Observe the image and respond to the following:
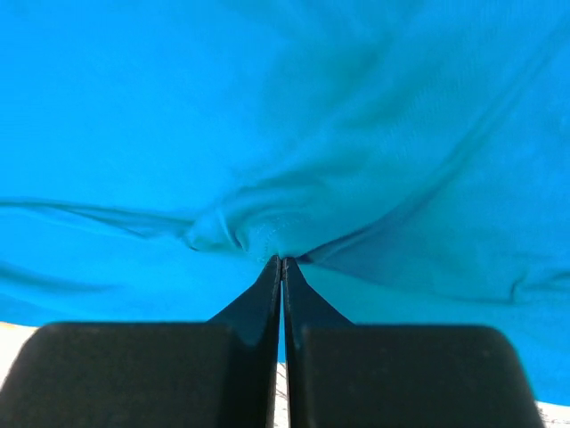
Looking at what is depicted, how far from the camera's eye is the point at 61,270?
0.245m

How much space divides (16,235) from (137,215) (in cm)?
11.6

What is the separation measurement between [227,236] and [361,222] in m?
0.071

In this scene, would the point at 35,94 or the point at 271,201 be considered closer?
the point at 271,201

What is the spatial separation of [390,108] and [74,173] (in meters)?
0.182

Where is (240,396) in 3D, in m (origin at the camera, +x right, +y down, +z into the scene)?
(-0.006, 0.023, 0.045)

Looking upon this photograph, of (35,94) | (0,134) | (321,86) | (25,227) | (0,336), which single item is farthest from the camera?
(0,336)

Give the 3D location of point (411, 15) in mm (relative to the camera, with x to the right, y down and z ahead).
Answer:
(47, -75, 128)

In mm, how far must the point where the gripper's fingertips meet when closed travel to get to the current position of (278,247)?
31

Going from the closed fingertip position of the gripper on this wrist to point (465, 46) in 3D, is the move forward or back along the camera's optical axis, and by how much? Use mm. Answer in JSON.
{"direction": "back", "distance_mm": 21}

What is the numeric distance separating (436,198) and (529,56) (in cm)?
6.0

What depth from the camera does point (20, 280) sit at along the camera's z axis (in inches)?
10.34

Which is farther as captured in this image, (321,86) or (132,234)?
(132,234)

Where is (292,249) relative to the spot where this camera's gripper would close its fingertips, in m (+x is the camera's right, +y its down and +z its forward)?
(0.005, -0.003, 0.029)

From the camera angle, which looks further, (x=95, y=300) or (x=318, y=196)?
(x=95, y=300)

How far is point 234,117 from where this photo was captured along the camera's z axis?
16.3 cm

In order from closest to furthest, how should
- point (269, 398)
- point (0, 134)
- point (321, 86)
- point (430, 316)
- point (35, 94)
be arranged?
point (269, 398), point (321, 86), point (430, 316), point (35, 94), point (0, 134)

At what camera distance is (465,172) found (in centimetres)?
14.3

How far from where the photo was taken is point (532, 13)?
0.382ft

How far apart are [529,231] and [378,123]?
76 millimetres

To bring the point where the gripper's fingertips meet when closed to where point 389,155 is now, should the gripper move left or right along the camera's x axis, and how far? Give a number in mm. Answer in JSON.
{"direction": "right", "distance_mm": 46}

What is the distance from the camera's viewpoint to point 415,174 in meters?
0.149

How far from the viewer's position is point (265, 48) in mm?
147

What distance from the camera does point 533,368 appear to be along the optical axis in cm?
16.1

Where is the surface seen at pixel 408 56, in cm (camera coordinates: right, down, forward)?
(4.8, -6.3, 13.5)

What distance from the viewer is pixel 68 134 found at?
19.8cm

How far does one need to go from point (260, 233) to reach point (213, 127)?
5.7 cm
